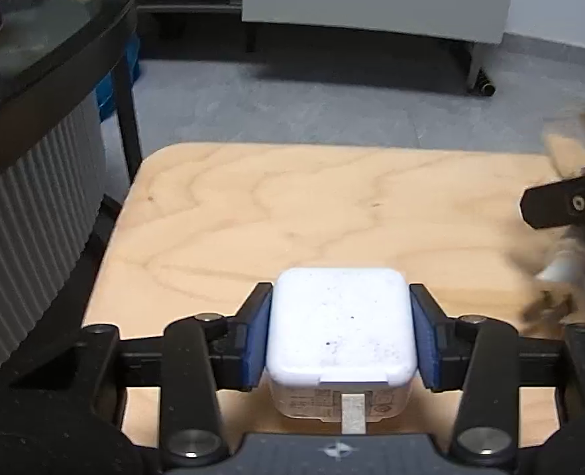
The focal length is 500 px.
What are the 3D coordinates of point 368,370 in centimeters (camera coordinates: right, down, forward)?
(1.8, 3.3, 11.8)

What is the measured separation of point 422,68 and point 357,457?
1373mm

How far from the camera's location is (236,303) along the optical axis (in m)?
0.209

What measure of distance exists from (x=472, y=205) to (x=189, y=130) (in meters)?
0.837

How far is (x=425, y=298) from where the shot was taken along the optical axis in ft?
0.431

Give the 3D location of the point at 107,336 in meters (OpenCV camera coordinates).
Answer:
(-0.039, 0.021, 0.097)

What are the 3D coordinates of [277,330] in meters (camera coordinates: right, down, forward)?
(-0.004, 0.025, 0.131)

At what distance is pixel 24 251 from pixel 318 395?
30.2 cm

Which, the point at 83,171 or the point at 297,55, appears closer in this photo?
the point at 83,171

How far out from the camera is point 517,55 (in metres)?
1.448

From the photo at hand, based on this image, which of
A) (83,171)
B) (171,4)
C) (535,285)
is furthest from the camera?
(171,4)

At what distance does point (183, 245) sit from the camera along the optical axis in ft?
0.765

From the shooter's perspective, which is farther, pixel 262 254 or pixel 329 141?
pixel 329 141

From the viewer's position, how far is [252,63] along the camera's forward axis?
4.103 ft

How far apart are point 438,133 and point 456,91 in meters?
0.244

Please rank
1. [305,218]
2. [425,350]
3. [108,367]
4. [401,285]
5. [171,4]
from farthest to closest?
[171,4], [305,218], [401,285], [425,350], [108,367]

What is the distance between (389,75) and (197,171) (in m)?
1.097

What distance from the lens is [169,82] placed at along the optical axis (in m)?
1.157

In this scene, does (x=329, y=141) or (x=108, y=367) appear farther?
(x=329, y=141)

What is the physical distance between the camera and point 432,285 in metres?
0.218

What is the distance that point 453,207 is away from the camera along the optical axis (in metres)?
0.261

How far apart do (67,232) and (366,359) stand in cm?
35.1

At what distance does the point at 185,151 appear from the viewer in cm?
28.8
